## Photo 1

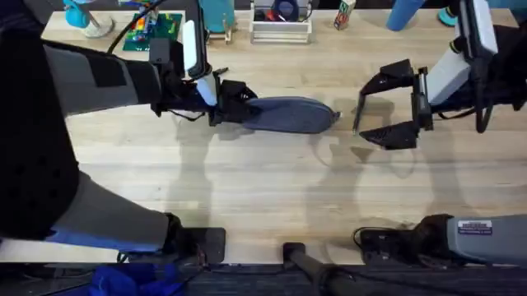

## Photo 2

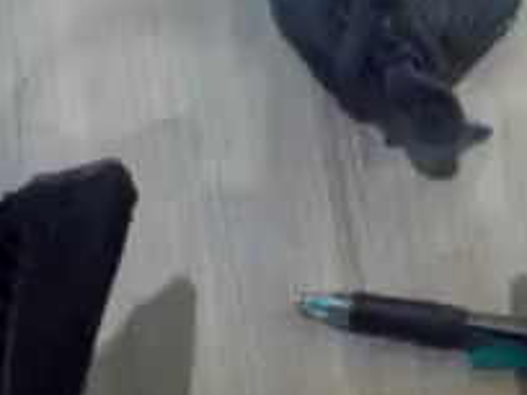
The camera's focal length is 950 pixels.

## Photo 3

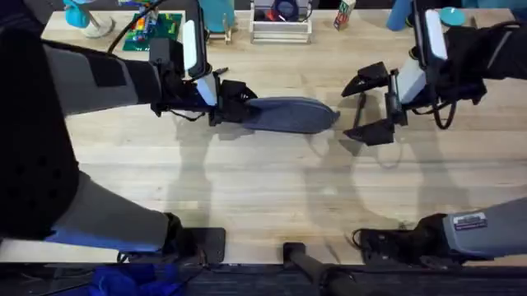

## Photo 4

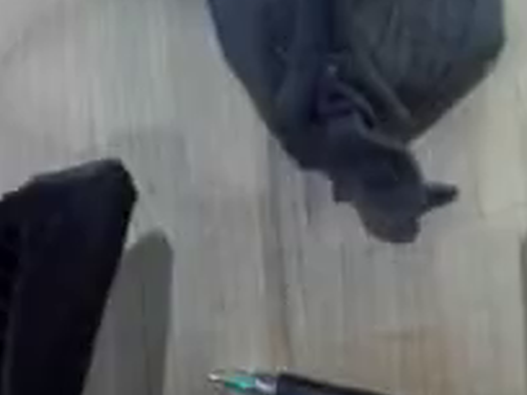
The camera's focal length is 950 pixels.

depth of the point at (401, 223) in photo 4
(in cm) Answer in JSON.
{"result_cm": 26}

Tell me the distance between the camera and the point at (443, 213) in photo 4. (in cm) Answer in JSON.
{"result_cm": 26}

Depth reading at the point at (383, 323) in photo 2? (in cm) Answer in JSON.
{"result_cm": 28}

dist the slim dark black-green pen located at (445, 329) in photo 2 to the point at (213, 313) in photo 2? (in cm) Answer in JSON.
{"result_cm": 7}

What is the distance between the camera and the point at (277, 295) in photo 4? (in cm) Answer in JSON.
{"result_cm": 26}

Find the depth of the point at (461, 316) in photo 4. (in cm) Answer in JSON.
{"result_cm": 25}

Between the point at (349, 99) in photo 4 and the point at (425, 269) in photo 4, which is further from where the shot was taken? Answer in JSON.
{"result": "point at (425, 269) in photo 4"}

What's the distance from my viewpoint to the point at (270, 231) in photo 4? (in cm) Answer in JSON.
{"result_cm": 26}

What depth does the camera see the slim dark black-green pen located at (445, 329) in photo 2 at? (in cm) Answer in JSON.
{"result_cm": 28}

